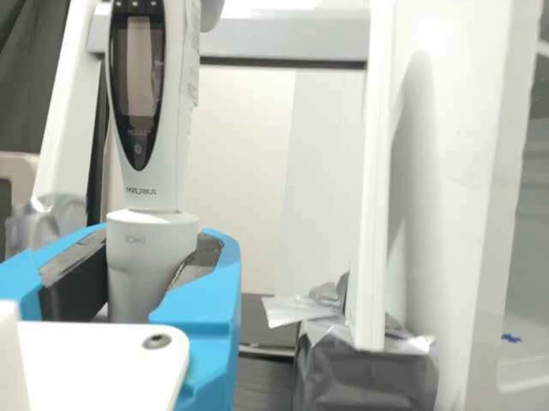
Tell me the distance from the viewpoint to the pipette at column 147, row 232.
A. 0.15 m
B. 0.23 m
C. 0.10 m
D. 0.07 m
C
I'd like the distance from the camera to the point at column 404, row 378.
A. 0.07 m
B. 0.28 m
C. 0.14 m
B
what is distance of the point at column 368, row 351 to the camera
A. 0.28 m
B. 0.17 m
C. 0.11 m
A
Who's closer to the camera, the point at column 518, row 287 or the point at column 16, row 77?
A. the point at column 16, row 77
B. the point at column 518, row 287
B
